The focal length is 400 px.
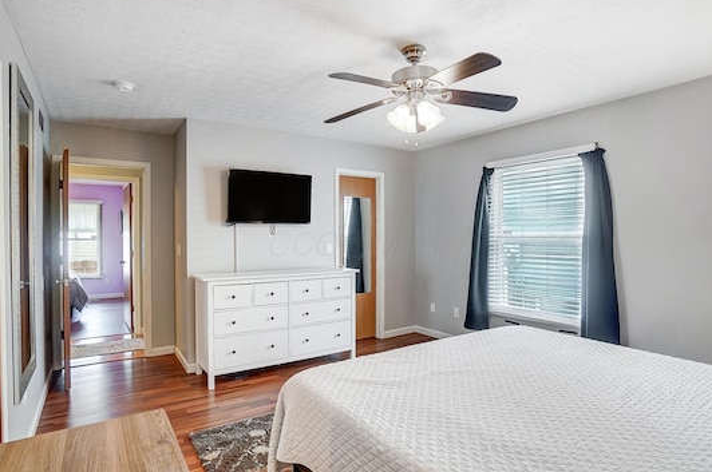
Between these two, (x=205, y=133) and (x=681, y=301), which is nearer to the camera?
(x=681, y=301)

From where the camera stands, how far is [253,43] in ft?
7.43

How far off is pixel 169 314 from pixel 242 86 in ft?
8.71

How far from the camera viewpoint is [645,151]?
3.03 meters

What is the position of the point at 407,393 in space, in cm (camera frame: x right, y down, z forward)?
(22, 68, 169)

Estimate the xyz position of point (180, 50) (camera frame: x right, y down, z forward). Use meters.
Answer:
(-1.03, -1.09, 2.34)

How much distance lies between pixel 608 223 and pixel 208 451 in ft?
10.9

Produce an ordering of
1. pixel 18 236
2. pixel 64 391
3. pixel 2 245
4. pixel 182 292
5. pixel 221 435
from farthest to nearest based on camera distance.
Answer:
pixel 182 292, pixel 64 391, pixel 221 435, pixel 18 236, pixel 2 245

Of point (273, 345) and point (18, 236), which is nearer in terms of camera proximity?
point (18, 236)

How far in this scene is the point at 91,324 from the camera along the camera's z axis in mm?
5722

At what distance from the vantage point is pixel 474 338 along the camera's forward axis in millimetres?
2563

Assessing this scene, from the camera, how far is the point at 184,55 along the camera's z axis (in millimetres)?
2411

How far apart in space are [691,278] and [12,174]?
4172mm

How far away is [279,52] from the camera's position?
2.38 m

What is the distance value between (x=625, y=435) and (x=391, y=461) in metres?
0.81

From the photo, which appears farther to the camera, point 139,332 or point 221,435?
point 139,332

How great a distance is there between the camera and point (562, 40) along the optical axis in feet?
7.37

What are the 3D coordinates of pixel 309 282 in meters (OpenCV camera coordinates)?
(-0.44, 0.45, 3.79)

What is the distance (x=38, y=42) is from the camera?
88.1 inches

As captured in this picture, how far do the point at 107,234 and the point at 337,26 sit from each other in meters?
7.96

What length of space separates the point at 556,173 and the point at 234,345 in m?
3.25

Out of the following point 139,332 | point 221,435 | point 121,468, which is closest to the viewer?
point 121,468

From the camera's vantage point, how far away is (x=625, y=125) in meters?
3.15
